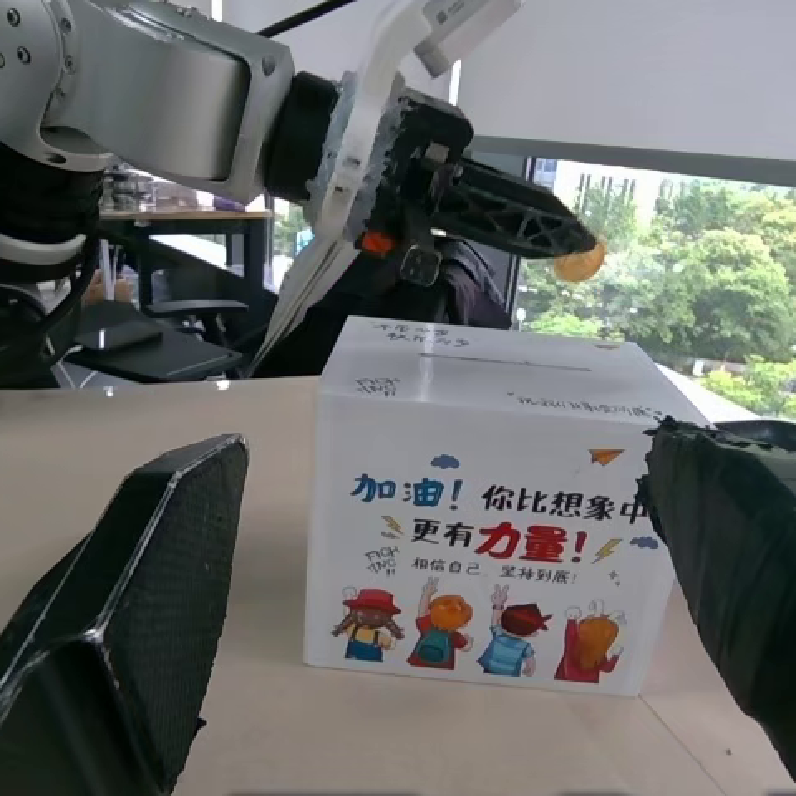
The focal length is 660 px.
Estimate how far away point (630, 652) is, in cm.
28.3
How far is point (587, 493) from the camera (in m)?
0.266
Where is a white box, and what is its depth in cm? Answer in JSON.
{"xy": [486, 506], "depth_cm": 27.2}
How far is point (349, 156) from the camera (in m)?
0.222
